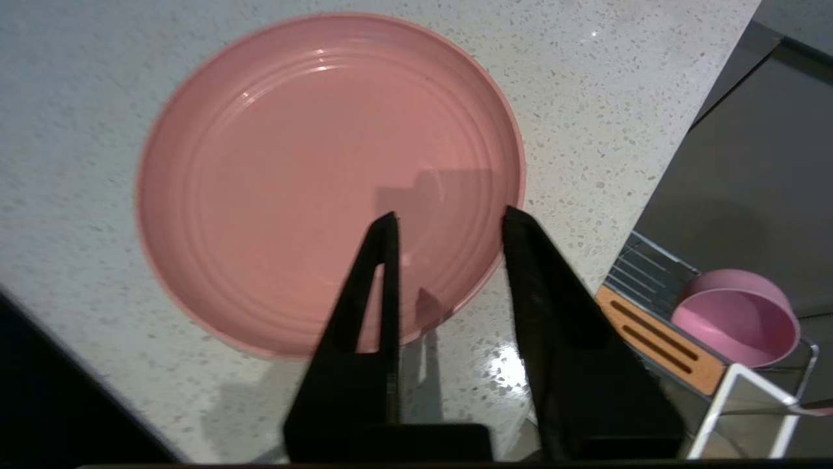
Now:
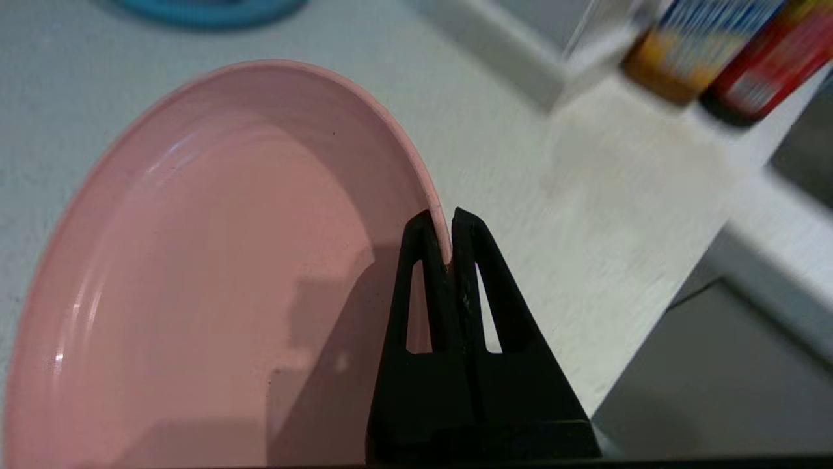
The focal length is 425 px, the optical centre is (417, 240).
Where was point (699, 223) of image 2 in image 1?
out of view
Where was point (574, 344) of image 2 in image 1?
[618, 143]
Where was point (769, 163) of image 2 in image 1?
out of view
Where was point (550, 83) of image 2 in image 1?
out of view
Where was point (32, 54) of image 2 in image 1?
out of view
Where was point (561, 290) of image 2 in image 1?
[597, 94]
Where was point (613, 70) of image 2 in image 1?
out of view
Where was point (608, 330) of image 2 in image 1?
[652, 121]
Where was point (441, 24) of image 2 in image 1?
out of view
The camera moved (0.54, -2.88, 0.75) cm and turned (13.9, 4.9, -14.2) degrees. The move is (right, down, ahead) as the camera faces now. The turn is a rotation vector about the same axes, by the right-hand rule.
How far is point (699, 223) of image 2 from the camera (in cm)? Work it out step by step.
Match in image 1: out of view, so can't triangulate
Estimated depth ≈ 31.1 cm
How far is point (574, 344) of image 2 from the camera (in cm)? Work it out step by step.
Match in image 1: (618, 143)
Lens distortion: small
Corrected for the turn = (618, 143) rotated by (-13.9, -4.9, 14.2) degrees = (578, 293)
Shift in y = 293 − 344 = -51 px
Pixels from centre = 293 − 240 = 53 px
Depth = (focal length × move down − pixels from centre × move ahead) ÷ shift = (425 × (-2.88) − 53 × 0.75) ÷ (-51) = (-1224 − 39.75) ÷ (-51) = -1263.75 ÷ (-51) = 24.8 cm
